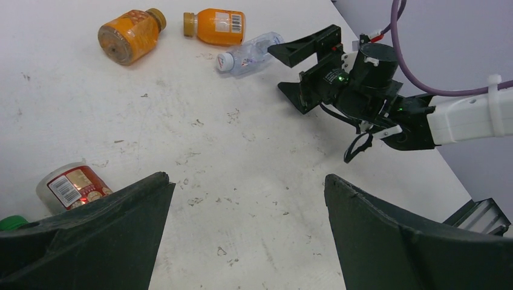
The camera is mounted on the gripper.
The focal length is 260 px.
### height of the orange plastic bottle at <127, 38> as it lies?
About 2.5 in.

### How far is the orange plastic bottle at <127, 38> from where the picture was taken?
About 15.4 in.

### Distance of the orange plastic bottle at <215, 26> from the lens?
About 19.4 in.

